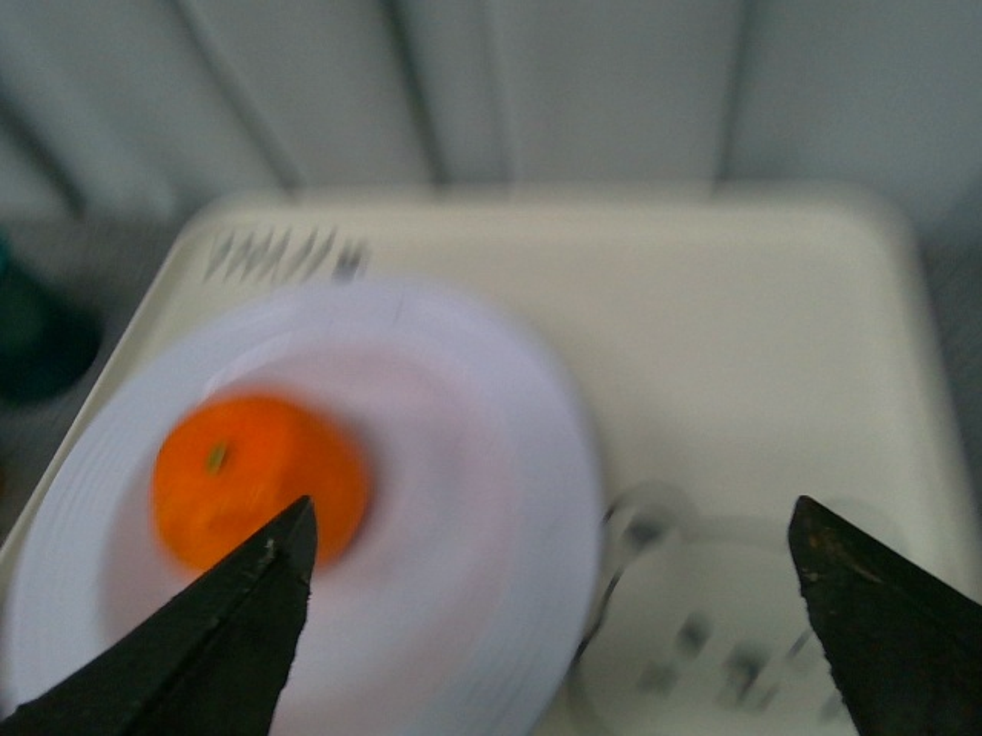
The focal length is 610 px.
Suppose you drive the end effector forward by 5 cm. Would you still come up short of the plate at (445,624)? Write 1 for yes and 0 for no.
1
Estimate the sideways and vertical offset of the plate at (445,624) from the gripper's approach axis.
left 2.5 cm / down 12.3 cm
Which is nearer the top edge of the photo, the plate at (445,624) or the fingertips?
the fingertips
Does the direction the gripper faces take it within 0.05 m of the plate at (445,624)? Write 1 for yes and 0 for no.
0
